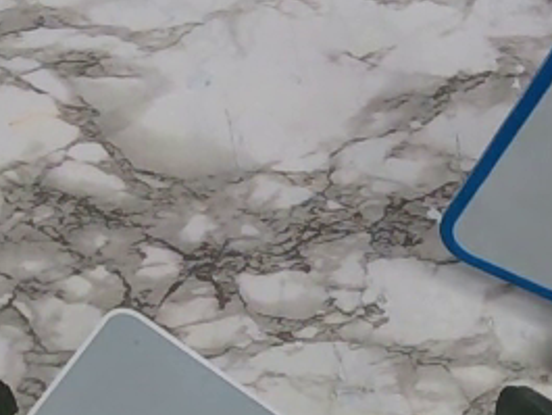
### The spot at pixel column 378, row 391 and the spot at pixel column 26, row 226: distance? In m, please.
around 0.172 meters

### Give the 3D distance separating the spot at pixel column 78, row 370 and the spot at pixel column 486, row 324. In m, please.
around 0.183 meters

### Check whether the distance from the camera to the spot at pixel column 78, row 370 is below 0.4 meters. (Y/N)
Y

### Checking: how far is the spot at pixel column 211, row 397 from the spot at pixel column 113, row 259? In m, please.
around 0.080 meters

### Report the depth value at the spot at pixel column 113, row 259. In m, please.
around 0.363 meters

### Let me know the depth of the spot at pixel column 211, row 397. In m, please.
around 0.324 meters

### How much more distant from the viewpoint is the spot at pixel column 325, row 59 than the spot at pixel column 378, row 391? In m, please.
around 0.058 meters

